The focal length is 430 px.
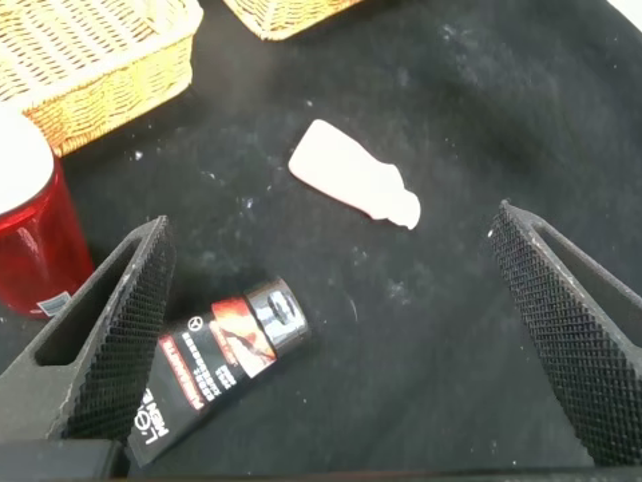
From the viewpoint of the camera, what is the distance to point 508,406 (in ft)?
1.143

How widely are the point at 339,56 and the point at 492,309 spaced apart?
0.922ft

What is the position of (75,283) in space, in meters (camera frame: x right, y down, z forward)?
(-0.139, 0.024, 0.236)

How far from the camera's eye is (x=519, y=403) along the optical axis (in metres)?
0.352

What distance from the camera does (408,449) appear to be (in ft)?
1.011

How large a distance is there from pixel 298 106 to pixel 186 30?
12.2cm

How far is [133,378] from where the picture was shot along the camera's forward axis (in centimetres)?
9.2

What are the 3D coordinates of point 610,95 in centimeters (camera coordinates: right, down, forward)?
(36.5, -18.3, 56.1)

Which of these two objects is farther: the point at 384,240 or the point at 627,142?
the point at 627,142

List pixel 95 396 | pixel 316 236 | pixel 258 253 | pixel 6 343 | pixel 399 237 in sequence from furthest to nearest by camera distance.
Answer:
pixel 399 237
pixel 316 236
pixel 258 253
pixel 6 343
pixel 95 396

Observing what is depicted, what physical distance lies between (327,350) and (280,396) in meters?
0.048

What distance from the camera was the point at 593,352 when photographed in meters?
0.084

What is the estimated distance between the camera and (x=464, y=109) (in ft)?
1.524

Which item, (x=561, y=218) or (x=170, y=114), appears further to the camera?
(x=561, y=218)

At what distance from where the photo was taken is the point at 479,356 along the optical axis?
1.170ft

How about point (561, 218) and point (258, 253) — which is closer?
point (258, 253)

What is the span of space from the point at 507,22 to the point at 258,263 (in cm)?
46.6

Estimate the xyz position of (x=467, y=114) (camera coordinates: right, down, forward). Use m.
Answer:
(0.154, -0.133, 0.462)

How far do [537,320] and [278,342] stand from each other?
183 mm

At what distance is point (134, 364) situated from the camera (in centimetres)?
9.3

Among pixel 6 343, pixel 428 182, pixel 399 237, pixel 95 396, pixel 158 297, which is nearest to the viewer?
pixel 95 396

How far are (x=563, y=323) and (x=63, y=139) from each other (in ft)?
1.039

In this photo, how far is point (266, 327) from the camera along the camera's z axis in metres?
0.261
